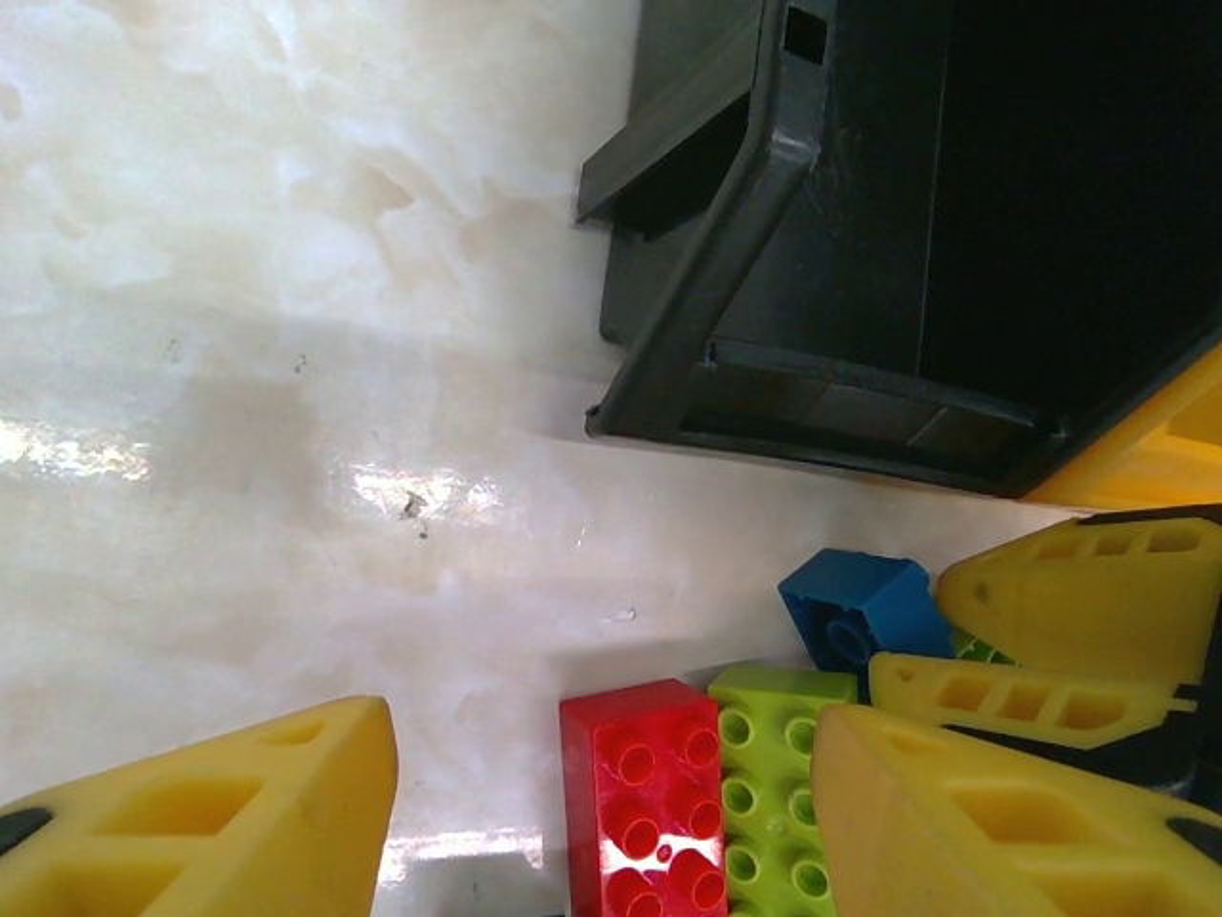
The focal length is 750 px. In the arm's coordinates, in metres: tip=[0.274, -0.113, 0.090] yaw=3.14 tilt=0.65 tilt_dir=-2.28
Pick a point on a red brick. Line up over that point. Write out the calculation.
Red brick: at (640, 803)
Where the gripper would land: (445, 629)
Offset right in the image ≈ 0.039 m
Offset up in the image ≈ -0.038 m
Image right, in the arm's axes = (cos(yaw), sin(yaw)) = (cos(3.14), sin(3.14)) = (-1.000, 0.002)
Image up, in the arm's axes = (-sin(yaw), cos(yaw)) = (-0.002, -1.000)
Move = offset right * image right + offset up * image up = 0.039 * (-1.000, 0.002) + (-0.038) * (-0.002, -1.000) = (-0.039, 0.038) m
Target = tip + move = (0.274, -0.113) + (-0.039, 0.038) = (0.235, -0.075) m
Distance to move = sqrt((-0.039)^2 + 0.038^2) = 0.054 m
Lined up before moving (within 0.02 m)? 0.054 >= 0.02, so no
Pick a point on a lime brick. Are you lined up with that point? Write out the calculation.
Lime brick: at (774, 793)
Where the gripper would land: (445, 629)
Offset right in the image ≈ 0.070 m
Offset up in the image ≈ -0.038 m
Image right, in the arm's axes = (cos(yaw), sin(yaw)) = (cos(3.14), sin(3.14)) = (-1.000, 0.002)
Image up, in the arm's axes = (-sin(yaw), cos(yaw)) = (-0.002, -1.000)
Move = offset right * image right + offset up * image up = 0.070 * (-1.000, 0.002) + (-0.038) * (-0.002, -1.000) = (-0.070, 0.038) m
Target = tip + move = (0.274, -0.113) + (-0.070, 0.038) = (0.204, -0.075) m
Distance to move = sqrt((-0.070)^2 + 0.038^2) = 0.080 m
Lined up (within 0.02 m)? 0.080 >= 0.02, so no
